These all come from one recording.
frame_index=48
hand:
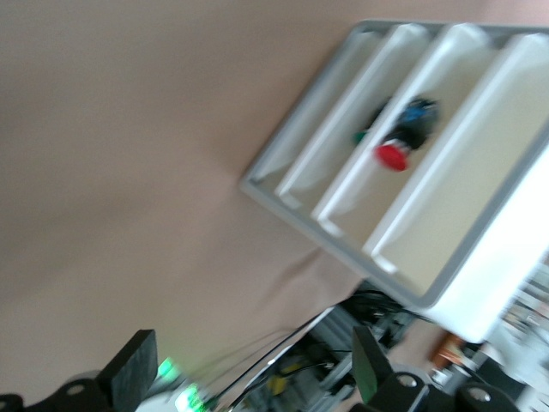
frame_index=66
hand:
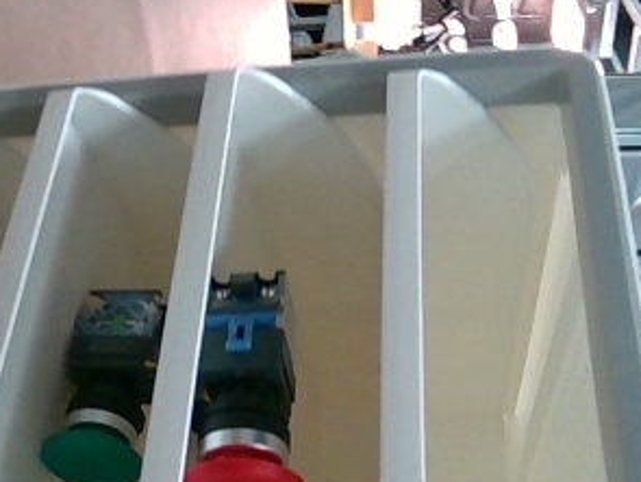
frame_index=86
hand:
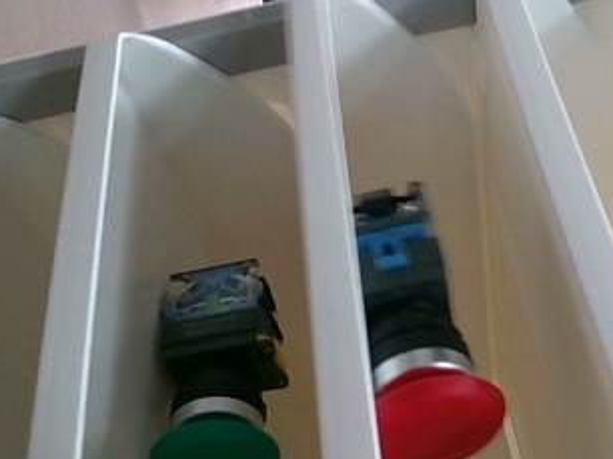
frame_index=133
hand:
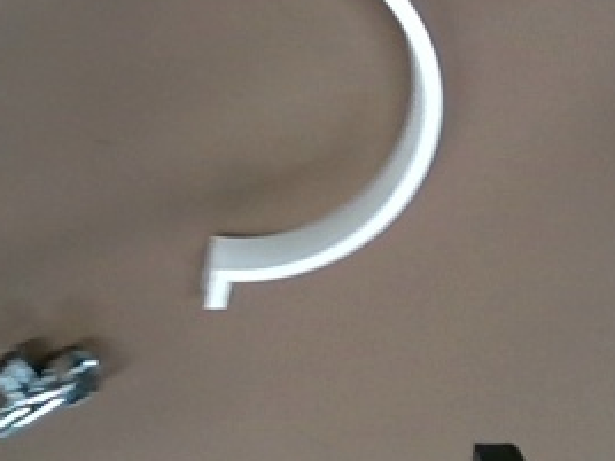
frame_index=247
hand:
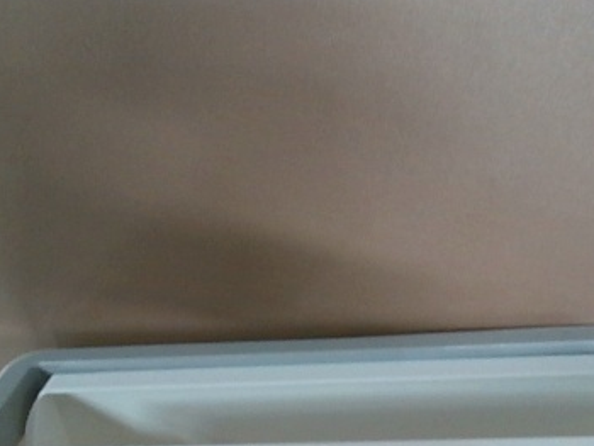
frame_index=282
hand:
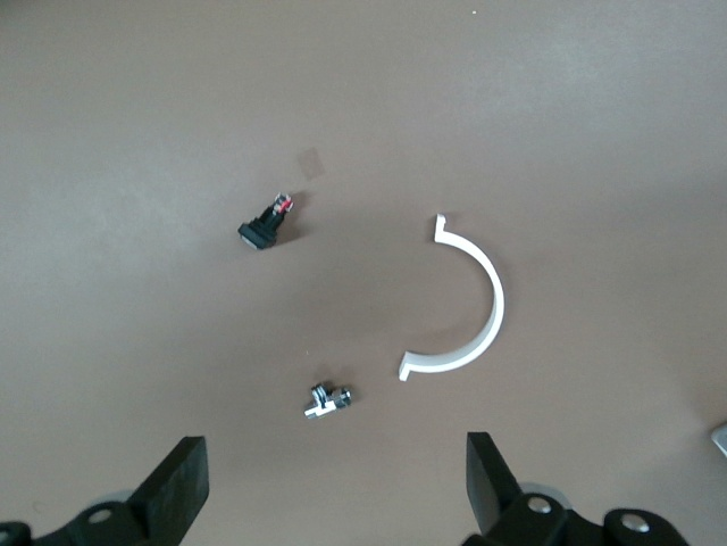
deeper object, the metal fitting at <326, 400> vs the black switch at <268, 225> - the metal fitting
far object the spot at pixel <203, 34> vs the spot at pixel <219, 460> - the spot at pixel <219, 460>
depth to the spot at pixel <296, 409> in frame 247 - 10.0 inches
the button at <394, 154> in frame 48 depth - 13.6 inches
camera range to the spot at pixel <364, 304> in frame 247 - 10.3 inches
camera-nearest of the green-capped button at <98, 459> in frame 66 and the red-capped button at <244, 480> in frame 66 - the red-capped button
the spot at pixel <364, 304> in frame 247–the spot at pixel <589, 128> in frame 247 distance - 4.0 inches
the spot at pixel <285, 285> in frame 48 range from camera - 25.5 inches
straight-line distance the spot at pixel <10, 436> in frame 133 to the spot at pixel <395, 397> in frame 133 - 7.8 inches
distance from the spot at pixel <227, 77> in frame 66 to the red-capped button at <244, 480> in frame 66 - 5.7 inches
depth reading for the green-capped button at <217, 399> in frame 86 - 9.6 inches
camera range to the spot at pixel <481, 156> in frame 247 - 9.2 inches
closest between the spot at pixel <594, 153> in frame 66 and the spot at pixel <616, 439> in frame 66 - the spot at pixel <616, 439> in frame 66
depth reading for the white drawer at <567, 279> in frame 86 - 7.5 inches
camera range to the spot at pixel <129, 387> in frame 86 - 9.0 inches
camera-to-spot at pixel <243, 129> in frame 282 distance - 18.5 inches
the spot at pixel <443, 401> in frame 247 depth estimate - 9.7 inches
